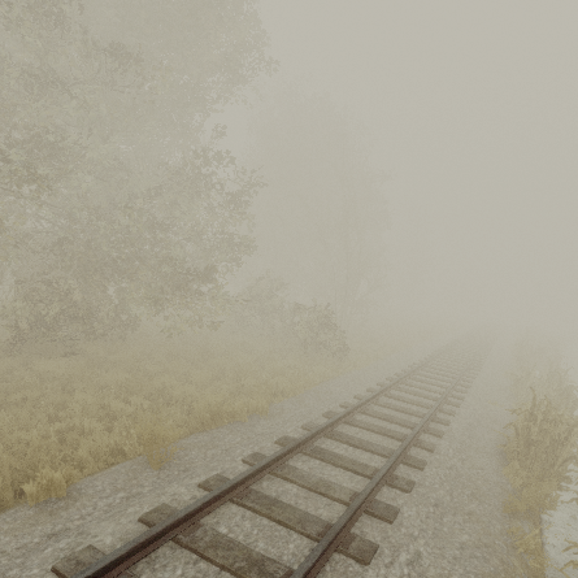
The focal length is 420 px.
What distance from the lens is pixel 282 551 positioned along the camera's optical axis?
4.46m

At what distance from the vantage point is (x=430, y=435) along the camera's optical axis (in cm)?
871

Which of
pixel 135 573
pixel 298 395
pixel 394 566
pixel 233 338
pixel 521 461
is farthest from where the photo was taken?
pixel 233 338

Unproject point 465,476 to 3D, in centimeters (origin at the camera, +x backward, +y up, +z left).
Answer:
(-726, -354, -334)

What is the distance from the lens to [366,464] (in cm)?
679

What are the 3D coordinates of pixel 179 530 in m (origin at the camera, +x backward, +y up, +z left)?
(-4.52, -2.72, 1.21)

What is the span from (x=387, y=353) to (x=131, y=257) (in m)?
12.6

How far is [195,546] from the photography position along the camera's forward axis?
14.2 ft

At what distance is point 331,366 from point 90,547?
1158 cm

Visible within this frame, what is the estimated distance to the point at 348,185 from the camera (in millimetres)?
24841

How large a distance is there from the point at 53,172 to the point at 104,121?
394 centimetres

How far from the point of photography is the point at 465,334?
32326 mm

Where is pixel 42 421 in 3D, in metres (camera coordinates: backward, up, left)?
(-8.07, -2.56, 4.64)

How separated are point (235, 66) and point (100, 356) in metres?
10.3

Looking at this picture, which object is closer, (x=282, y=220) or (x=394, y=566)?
(x=394, y=566)

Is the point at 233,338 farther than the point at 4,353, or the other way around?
the point at 233,338

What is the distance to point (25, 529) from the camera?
181 inches

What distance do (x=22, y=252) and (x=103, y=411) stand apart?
669cm

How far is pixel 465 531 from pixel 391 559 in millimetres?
1656

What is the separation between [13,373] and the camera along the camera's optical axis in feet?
33.9

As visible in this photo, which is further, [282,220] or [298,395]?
[282,220]

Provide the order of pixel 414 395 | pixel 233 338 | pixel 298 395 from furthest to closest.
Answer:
pixel 233 338 > pixel 414 395 > pixel 298 395

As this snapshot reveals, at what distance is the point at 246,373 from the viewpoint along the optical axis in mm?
11971
